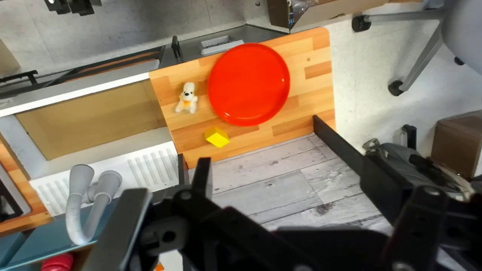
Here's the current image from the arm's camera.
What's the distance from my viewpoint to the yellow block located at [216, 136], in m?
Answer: around 0.586 metres
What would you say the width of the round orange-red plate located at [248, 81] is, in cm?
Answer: around 17.4 centimetres
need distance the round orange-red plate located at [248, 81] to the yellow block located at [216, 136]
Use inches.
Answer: around 5.4 inches
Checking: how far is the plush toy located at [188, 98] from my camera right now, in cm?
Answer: around 56.2 centimetres
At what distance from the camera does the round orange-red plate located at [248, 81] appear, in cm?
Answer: around 59.7 centimetres
